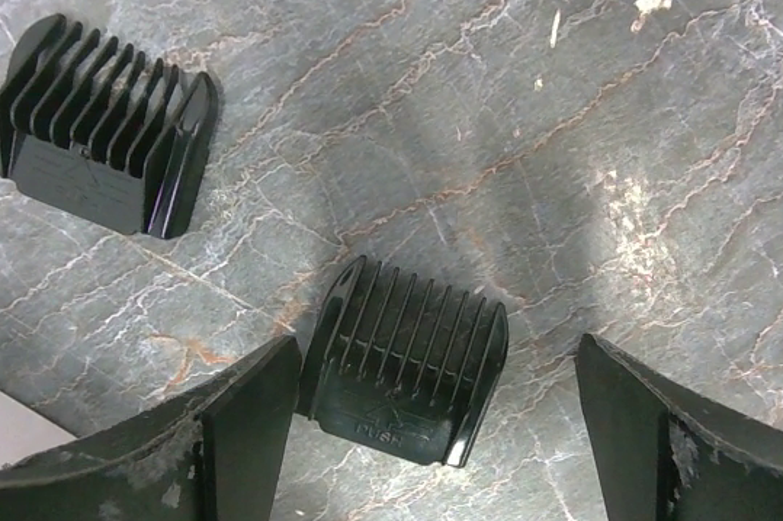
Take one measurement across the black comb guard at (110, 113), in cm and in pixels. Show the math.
True span ≈ 4.3 cm
Endpoints: (71, 212), (135, 51)
Span in pixels = √((135 − 71)² + (212 − 51)²) = 173 px
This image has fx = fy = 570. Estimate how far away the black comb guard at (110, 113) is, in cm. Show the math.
Depth = focal length × true span / span in pixels = 570 × 4.3 / 173 = 14.2 cm
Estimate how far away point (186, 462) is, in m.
0.084
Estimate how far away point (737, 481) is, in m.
0.070
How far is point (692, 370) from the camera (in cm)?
15.2
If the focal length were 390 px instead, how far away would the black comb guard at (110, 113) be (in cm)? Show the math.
Depth = focal length × true span / span in pixels = 390 × 4.3 / 173 = 9.7 cm
